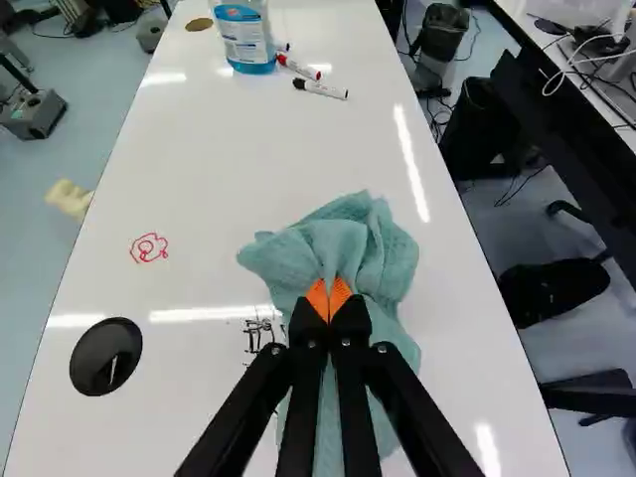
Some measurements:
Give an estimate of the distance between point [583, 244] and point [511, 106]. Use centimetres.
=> 98.3 cm.
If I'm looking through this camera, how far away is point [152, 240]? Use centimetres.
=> 35.0 cm.
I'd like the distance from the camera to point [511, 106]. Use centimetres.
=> 73.2 cm.
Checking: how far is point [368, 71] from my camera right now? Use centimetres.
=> 53.3 cm.
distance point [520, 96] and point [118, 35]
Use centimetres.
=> 340.2 cm.
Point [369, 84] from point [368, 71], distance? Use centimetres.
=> 5.3 cm.
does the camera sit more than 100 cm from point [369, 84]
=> No.
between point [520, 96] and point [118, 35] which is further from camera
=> Point [118, 35].
